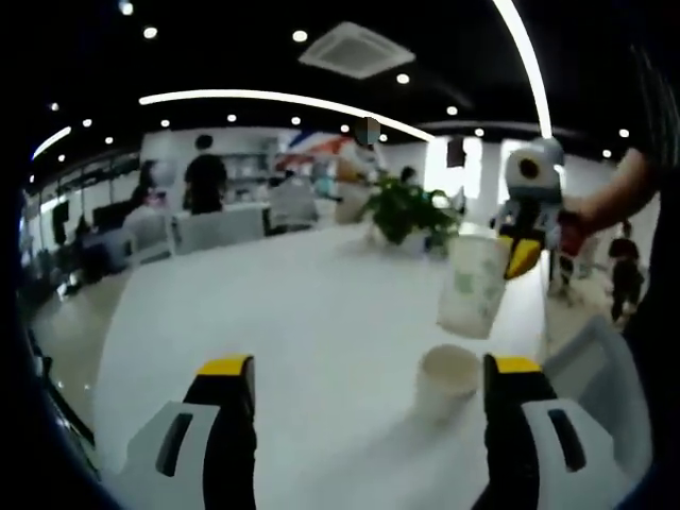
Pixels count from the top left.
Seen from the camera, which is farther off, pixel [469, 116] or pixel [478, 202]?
pixel [478, 202]

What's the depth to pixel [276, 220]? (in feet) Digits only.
8.5

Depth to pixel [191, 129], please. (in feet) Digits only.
9.8

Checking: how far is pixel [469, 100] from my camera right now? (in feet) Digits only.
10.2

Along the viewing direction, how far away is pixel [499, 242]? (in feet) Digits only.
0.6

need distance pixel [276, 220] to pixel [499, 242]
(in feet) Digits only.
9.0

